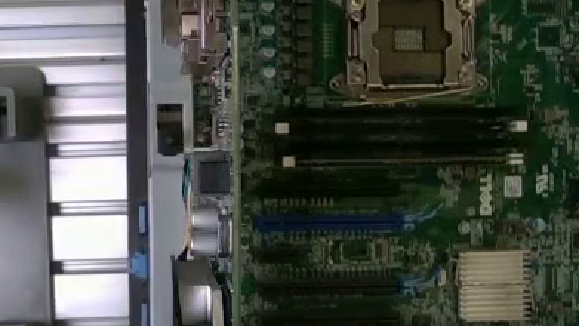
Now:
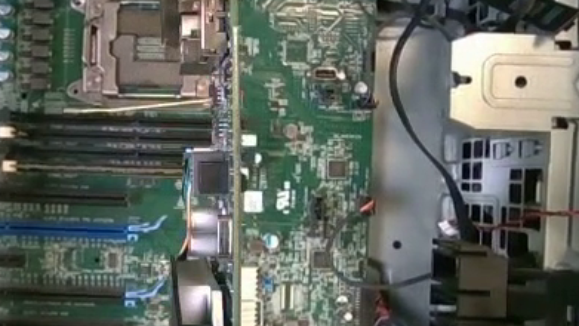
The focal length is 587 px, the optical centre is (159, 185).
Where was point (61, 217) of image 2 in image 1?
[326, 210]
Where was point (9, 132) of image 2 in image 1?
[286, 128]
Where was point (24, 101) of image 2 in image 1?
[286, 97]
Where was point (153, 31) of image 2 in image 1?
[410, 23]
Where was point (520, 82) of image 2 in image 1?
out of view
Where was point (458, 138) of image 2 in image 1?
out of view
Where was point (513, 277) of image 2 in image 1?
out of view
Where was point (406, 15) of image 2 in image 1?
out of view
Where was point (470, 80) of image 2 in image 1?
out of view
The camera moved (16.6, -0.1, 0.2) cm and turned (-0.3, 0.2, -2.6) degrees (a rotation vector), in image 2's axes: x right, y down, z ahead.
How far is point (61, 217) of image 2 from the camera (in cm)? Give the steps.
Same point in image 1: (326, 210)
Lens distortion: small
Without the rotation = (326, 210) rotated by (0.3, -0.2, 2.6) degrees = (323, 214)
Shift in x = 323 - 61 = 262 px
Pixels from centre = 323 - 159 = 164 px
Depth = (focal length * move right - pixels from centre * move ahead) / shift = (587 * 16.6 - 164 * 0.2) / 262 = (9744.2 - 32.8) / 262 = 9711.4 / 262 = 37.1 cm
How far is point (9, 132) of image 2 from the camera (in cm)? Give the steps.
Same point in image 1: (286, 128)
Lens distortion: small
Without the rotation = (286, 128) rotated by (0.3, -0.2, 2.6) degrees = (286, 131)
Shift in x = 286 - 9 = 277 px
Pixels from centre = 286 - 159 = 127 px
Depth = (focal length * move right - pixels from centre * move ahead) / shift = (587 * 16.6 - 127 * 0.2) / 277 = (9744.2 - 25.4) / 277 = 9718.8 / 277 = 35.1 cm
